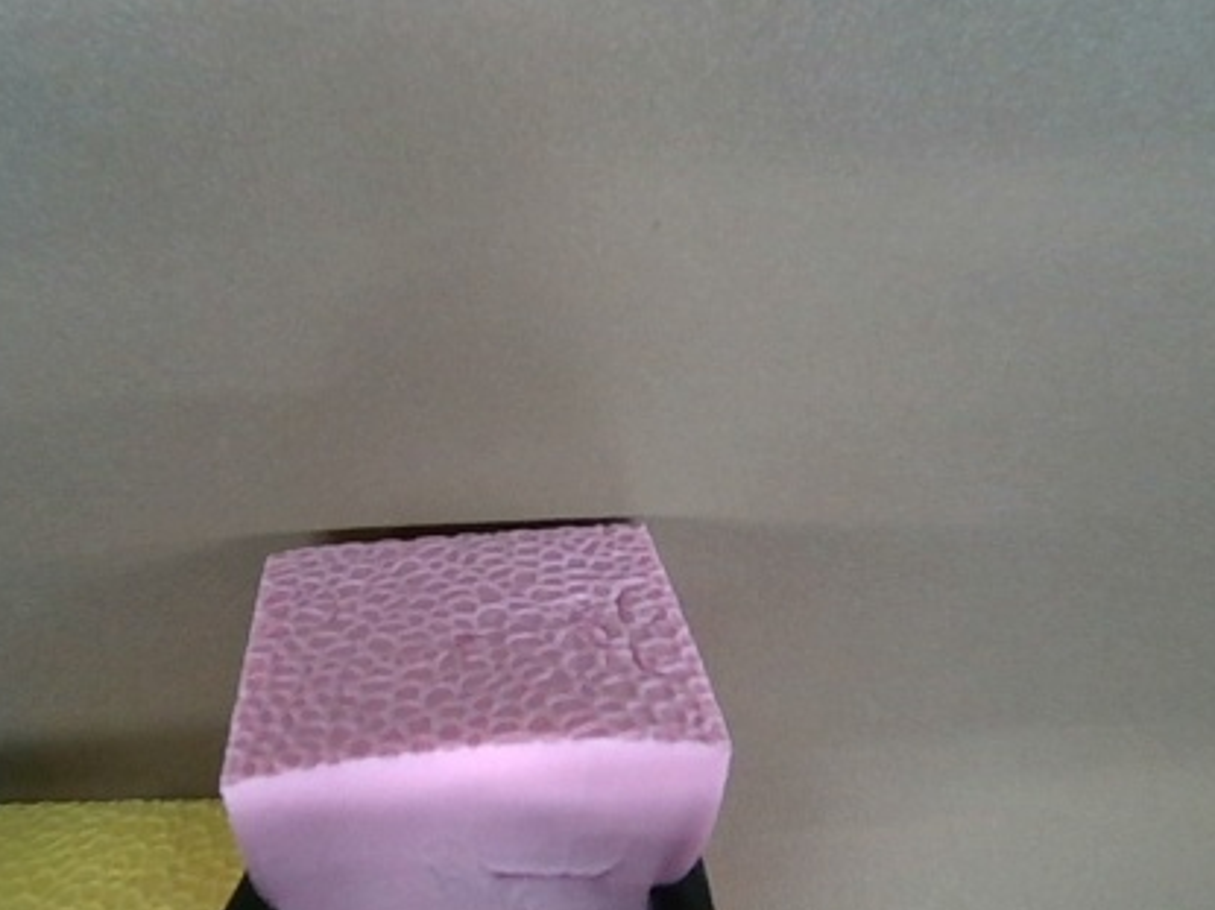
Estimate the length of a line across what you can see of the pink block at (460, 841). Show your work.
Actual size ≈ 5.3 cm
Edges: (250, 861), (714, 818)
Size in pixels = sqrt((714 - 250)^2 + (861 - 818)^2) = 466 px
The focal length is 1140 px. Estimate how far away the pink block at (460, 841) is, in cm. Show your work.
Distance from the camera = focal length * actual size / size in pixels = 1140 * 5.3 / 466 = 13.0 cm
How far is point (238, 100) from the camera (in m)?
0.159
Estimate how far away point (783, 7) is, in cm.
15.5
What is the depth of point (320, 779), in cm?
12.3
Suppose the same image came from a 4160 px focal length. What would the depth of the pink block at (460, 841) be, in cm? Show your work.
Distance from the camera = focal length * actual size / size in pixels = 4160 * 5.3 / 466 = 47.3 cm
